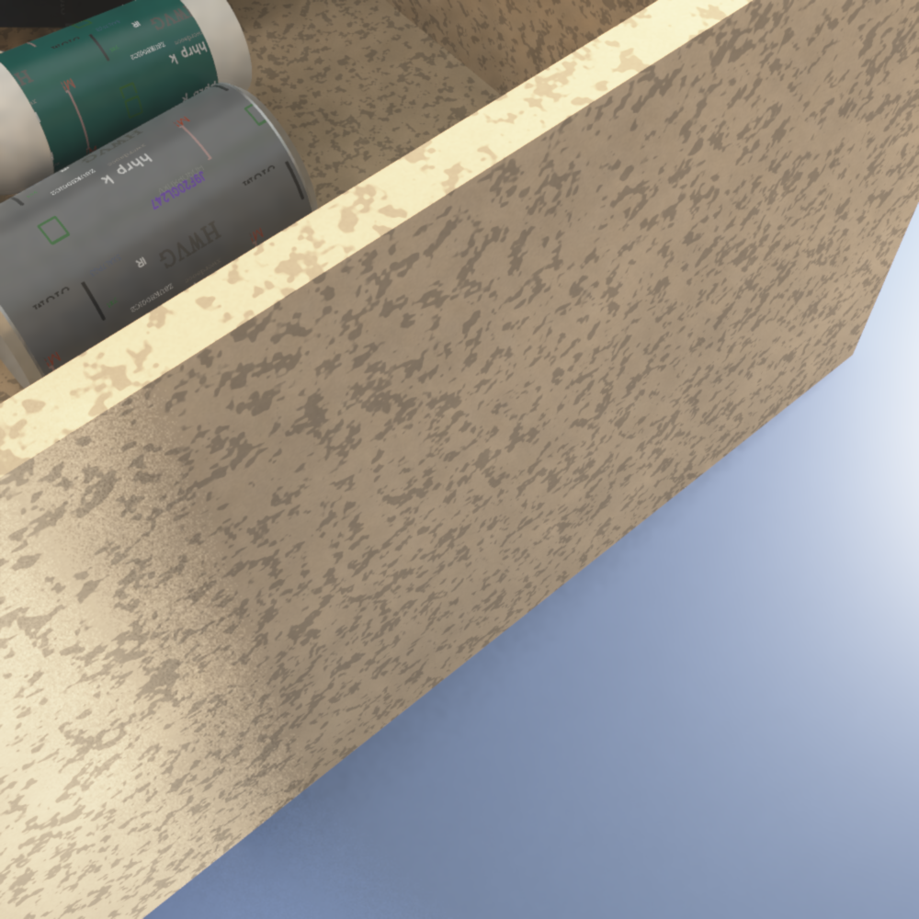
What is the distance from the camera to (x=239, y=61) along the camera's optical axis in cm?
47.5

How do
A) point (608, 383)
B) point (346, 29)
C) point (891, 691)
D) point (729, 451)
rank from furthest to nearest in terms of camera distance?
point (346, 29)
point (729, 451)
point (891, 691)
point (608, 383)

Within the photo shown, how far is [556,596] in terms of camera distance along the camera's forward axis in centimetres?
42.1

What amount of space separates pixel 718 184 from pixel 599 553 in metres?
0.166

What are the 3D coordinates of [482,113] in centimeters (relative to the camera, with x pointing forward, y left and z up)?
(23.1, -0.4, 6.3)

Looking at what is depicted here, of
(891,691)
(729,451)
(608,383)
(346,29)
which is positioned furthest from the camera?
(346,29)

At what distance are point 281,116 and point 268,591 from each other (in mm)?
311

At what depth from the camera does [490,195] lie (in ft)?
0.755

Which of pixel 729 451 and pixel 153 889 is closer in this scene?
pixel 153 889

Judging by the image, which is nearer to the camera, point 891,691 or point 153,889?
point 153,889

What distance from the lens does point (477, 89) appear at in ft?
1.775

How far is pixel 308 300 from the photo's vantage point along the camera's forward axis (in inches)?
8.45

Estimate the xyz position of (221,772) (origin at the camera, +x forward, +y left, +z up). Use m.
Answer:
(0.334, 0.063, -0.083)

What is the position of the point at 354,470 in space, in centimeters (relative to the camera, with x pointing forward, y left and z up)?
(26.8, 2.2, -0.2)

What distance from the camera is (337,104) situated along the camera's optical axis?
538 mm

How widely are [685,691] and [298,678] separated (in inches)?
5.49

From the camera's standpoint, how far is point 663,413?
0.373 metres

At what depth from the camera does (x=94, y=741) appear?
27.3cm

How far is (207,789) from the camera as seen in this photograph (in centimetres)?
33.5

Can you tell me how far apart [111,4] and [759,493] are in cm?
33.3

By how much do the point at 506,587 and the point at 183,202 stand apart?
17.4 centimetres

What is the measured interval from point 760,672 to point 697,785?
0.044 meters
